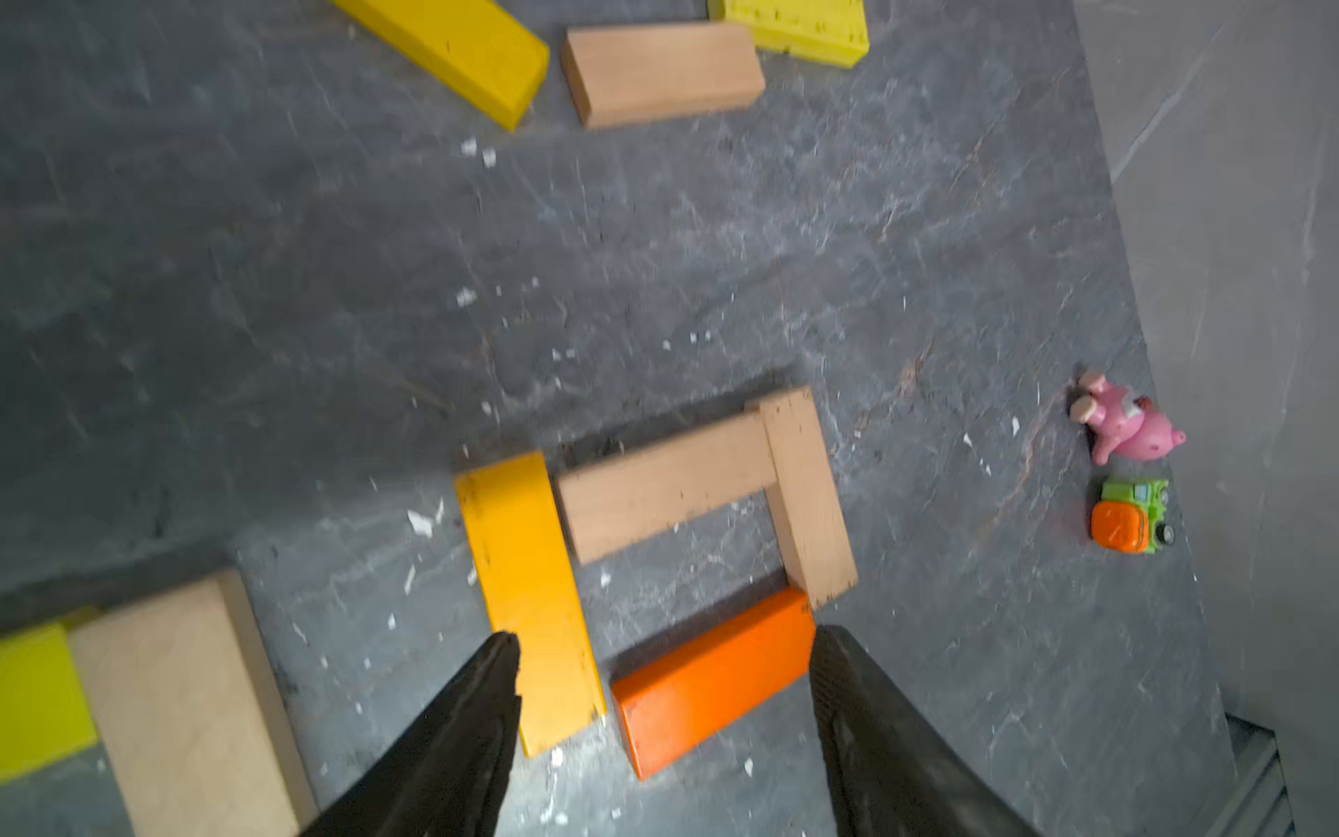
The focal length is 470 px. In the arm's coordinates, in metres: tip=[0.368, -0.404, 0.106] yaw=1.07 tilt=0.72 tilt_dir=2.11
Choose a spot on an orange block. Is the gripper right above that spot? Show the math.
Orange block: pixel (713, 678)
Where the gripper would land: (579, 583)
Offset right in the image ≈ 0.054 m
Offset up in the image ≈ -0.039 m
Image right, in the arm's axes = (cos(yaw), sin(yaw)) = (cos(1.07), sin(1.07)) = (0.480, 0.877)
Image up, in the arm's axes = (-sin(yaw), cos(yaw)) = (-0.877, 0.480)
Move = offset right × image right + offset up × image up = 0.054 × (0.480, 0.877) + (-0.039) × (-0.877, 0.480) = (0.060, 0.029) m
Target = tip + move = (0.368, -0.404) + (0.060, 0.029) = (0.428, -0.375) m
Length of the move = √(0.060² + 0.029²) = 0.067 m
Lined up (within 0.02 m)? 0.067 ≥ 0.02, so no
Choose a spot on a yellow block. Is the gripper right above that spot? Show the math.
Yellow block: pixel (509, 510)
Where the gripper would land: (579, 583)
Offset right in the image ≈ -0.025 m
Offset up in the image ≈ 0.024 m
Image right, in the arm's axes = (cos(yaw), sin(yaw)) = (cos(1.07), sin(1.07)) = (0.480, 0.877)
Image up, in the arm's axes = (-sin(yaw), cos(yaw)) = (-0.877, 0.480)
Move = offset right × image right + offset up × image up = -0.025 × (0.480, 0.877) + 0.024 × (-0.877, 0.480) = (-0.033, -0.010) m
Target = tip + move = (0.368, -0.404) + (-0.033, -0.010) = (0.335, -0.414) m
Length of the move = √((-0.033)² + (-0.010)²) = 0.034 m
Lined up (within 0.02 m)? 0.034 ≥ 0.02, so no
